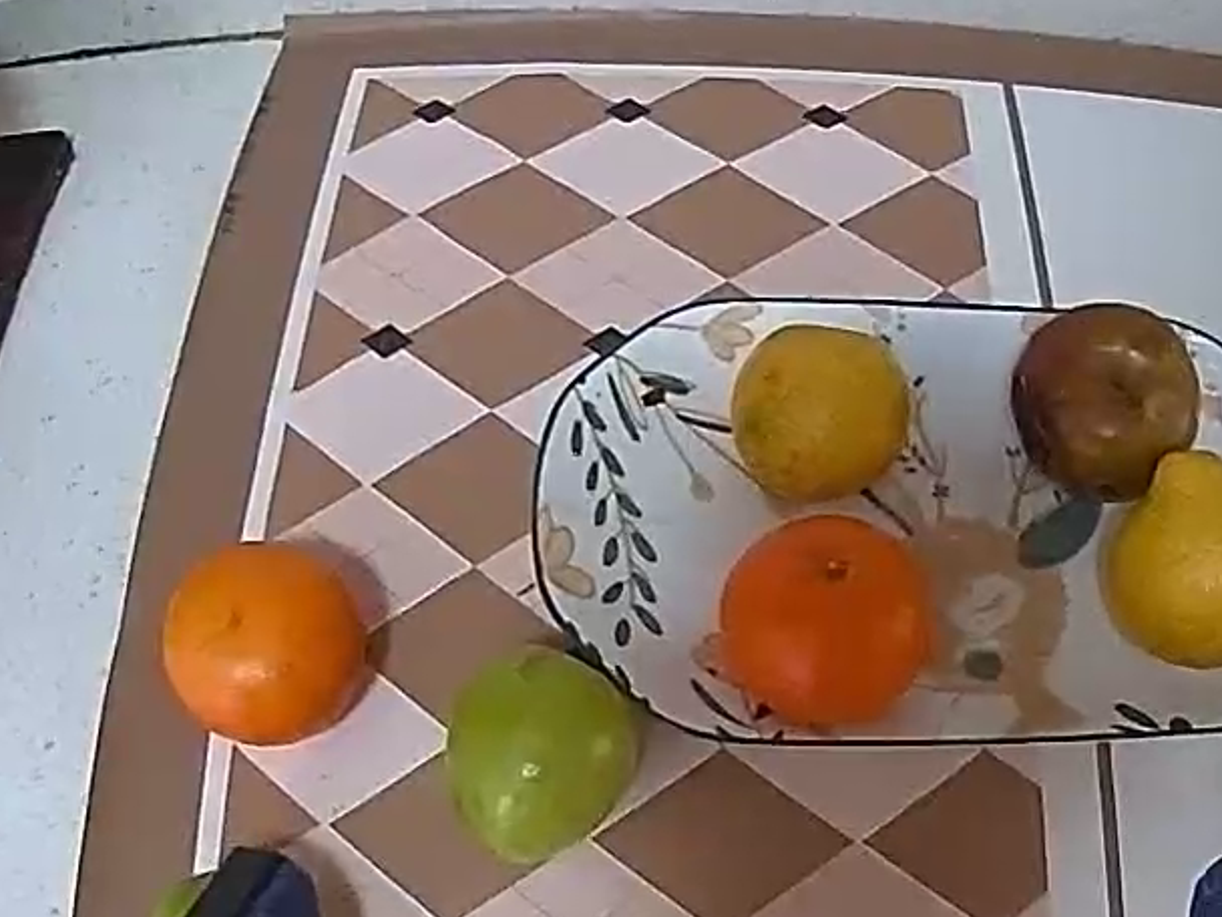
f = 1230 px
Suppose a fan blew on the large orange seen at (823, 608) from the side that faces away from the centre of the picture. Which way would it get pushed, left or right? left
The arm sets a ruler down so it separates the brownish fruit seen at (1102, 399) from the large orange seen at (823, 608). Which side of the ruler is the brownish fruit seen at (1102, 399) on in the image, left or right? right
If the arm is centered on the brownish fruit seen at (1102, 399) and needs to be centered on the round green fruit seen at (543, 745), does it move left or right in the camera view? left
